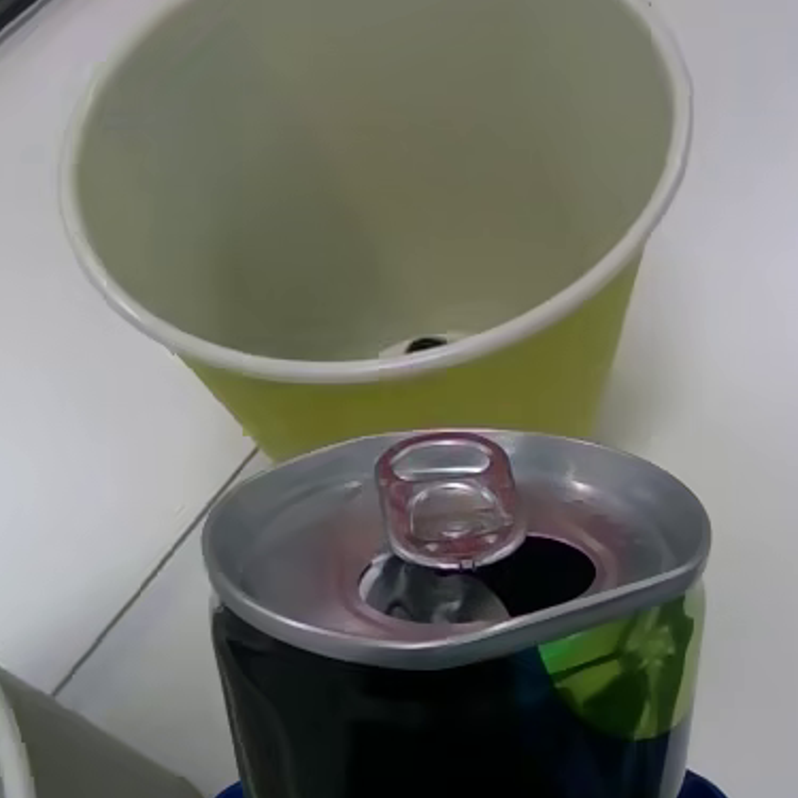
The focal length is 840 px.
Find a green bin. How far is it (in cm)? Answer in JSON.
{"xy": [375, 173], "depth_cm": 39.1}
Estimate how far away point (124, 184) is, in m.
0.296
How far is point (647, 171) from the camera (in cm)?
27.7
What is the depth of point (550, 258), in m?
0.405
